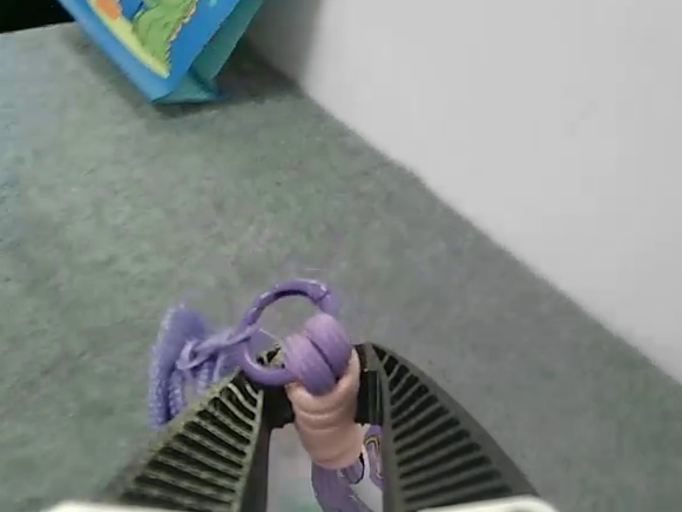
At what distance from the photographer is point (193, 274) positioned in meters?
0.403

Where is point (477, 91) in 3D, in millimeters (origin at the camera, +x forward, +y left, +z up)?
(445, -114, 139)

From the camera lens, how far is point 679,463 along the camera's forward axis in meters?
0.381

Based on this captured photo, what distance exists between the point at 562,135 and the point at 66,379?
392 mm

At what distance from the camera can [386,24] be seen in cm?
46.9

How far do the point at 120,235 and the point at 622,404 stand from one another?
40.3cm

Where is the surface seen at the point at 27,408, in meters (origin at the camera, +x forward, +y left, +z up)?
(0.315, 0.182, -0.088)

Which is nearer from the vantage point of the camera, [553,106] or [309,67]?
[553,106]

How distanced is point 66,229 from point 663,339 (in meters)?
0.479

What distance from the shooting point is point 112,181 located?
44.5 centimetres

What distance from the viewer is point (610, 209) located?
0.420 meters

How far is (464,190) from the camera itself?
497 mm

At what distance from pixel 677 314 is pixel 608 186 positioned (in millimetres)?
116

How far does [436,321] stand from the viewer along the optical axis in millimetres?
423

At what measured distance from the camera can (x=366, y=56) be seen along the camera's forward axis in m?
0.500

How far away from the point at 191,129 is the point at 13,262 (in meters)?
0.198

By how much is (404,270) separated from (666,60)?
0.237m

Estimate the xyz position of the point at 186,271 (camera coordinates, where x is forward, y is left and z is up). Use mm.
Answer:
(403, 117, -12)

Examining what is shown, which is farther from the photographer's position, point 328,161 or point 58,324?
point 328,161

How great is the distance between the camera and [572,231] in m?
0.450
